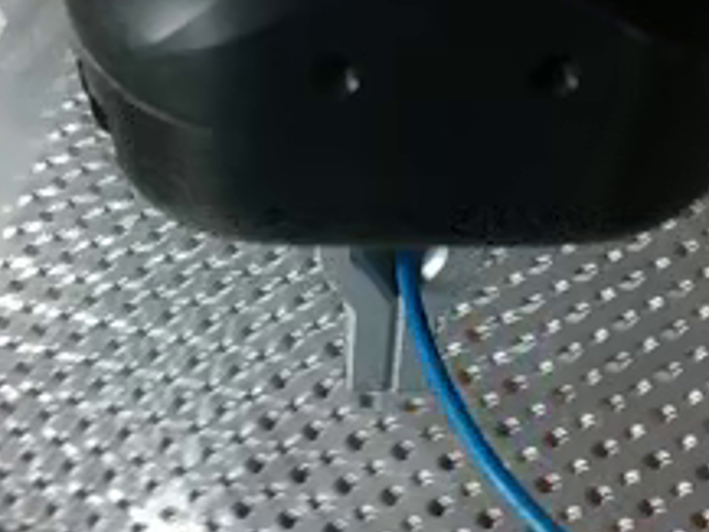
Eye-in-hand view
Say the depth of point (x=122, y=527).
0.417 m, roughly.
Say the depth of point (x=655, y=494).
0.400 m, roughly.
Say the depth of point (x=155, y=318).
0.460 m, roughly.
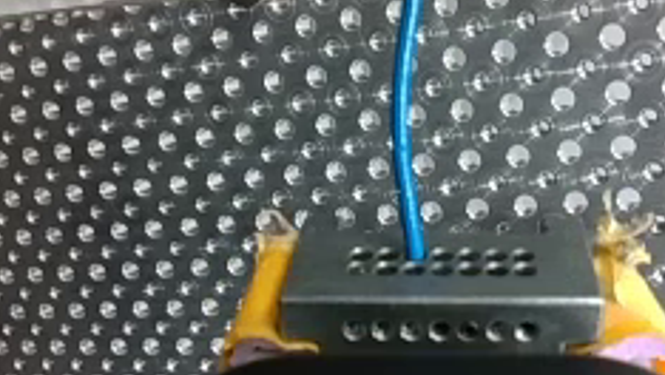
Say the depth of point (x=248, y=117).
0.370 m, roughly.
Say the depth of point (x=171, y=180).
0.398 m, roughly.
Say the depth of point (x=620, y=52).
0.293 m, roughly.
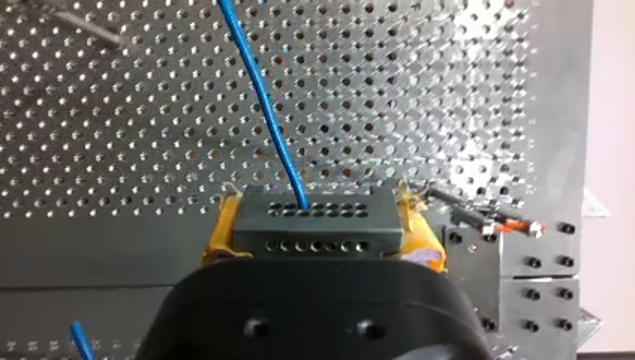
Say the depth of point (x=177, y=110).
0.402 m, roughly.
Say the depth of point (x=544, y=186).
0.405 m, roughly.
Say the depth of point (x=617, y=272).
0.444 m, roughly.
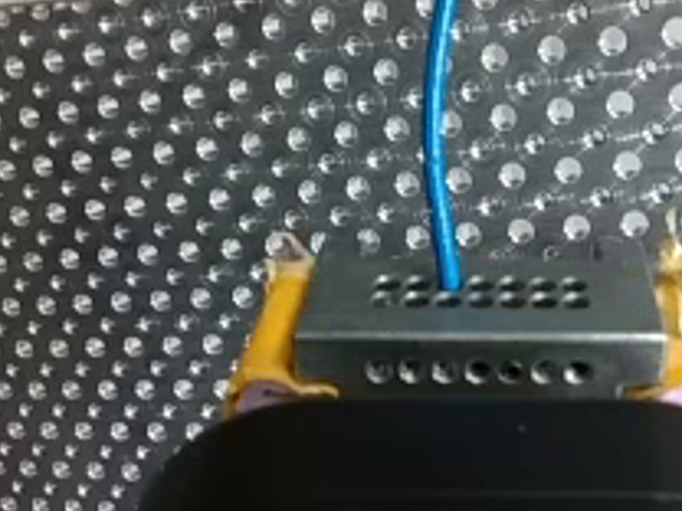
Say the depth of point (x=401, y=211).
0.353 m, roughly.
Say the depth of point (x=621, y=109).
0.306 m, roughly.
Say the depth of point (x=211, y=18).
0.362 m, roughly.
